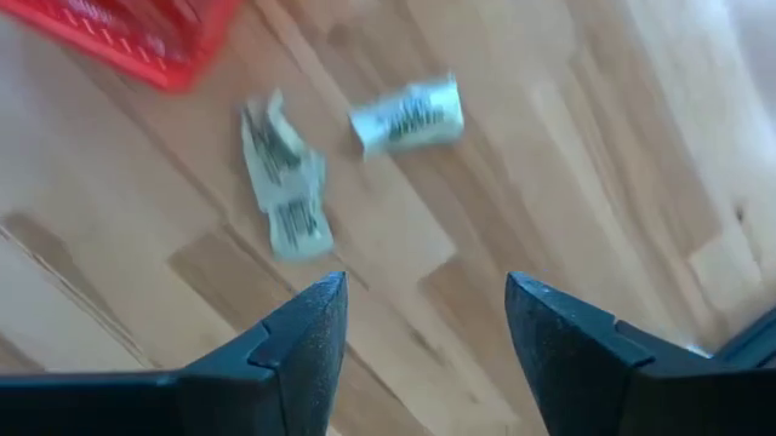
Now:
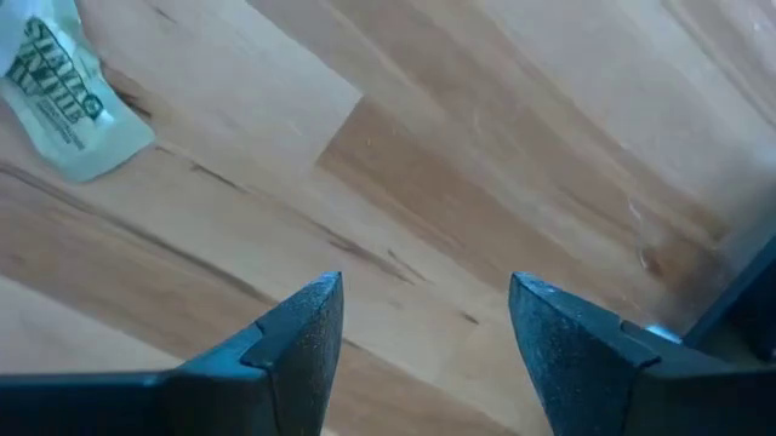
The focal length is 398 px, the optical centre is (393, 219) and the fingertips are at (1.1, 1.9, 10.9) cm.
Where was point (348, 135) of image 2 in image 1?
[440, 273]
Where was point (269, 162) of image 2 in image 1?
[390, 277]
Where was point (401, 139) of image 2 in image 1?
[469, 282]
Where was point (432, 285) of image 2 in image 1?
[457, 372]
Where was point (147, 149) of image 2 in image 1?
[325, 252]
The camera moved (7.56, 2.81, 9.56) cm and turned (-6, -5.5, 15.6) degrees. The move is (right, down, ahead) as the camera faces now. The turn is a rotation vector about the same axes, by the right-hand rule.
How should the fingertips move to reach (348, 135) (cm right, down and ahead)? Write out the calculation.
Same point in image 1: (440, 273)
Lens distortion: small
With the camera's turn undone = (440, 273) rotated by (6, 5.5, -15.6) degrees = (486, 212)
Shift in x = 486 - 348 = 138 px
Pixels from centre = 486 - 393 = 93 px
Depth = (focal length × move right - pixels from centre × move ahead) / shift = (398 × 7.56 - 93 × 9.56) / 138 = (3008.88 - 889.08) / 138 = 2119.8 / 138 = 15.4 cm
Right of the camera = (x - centre x) × depth / focal length = (348 - 393) × 15.4 / 398 = -1.7 cm
Down from the camera = (y - centre y) × depth / focal length = (135 - 219) × 15.4 / 398 = -3.3 cm
Offset = (right, down, depth) - fingertips = (-1.7, -3.3, 15.4) - (1.1, 1.9, 10.9) = (-2.8, -5.2, 4.5) cm
Is that point where the fingertips would close? no
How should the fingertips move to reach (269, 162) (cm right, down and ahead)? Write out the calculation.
Same point in image 1: (390, 277)
Lens distortion: small
With the camera's turn undone = (390, 277) rotated by (6, 5.5, -15.6) degrees = (438, 229)
Shift in x = 438 - 269 = 169 px
Pixels from centre = 438 - 393 = 45 px
Depth = (focal length × move right - pixels from centre × move ahead) / shift = (398 × 7.56 - 45 × 9.56) / 169 = (3008.88 - 430.2) / 169 = 2578.68 / 169 = 15.3 cm
Right of the camera = (x - centre x) × depth / focal length = (269 - 393) × 15.3 / 398 = -4.8 cm
Down from the camera = (y - centre y) × depth / focal length = (162 - 219) × 15.3 / 398 = -2.2 cm
Offset = (right, down, depth) - fingertips = (-4.8, -2.2, 15.3) - (1.1, 1.9, 10.9) = (-5.9, -4.1, 4.4) cm
Is that point where the fingertips would close? no
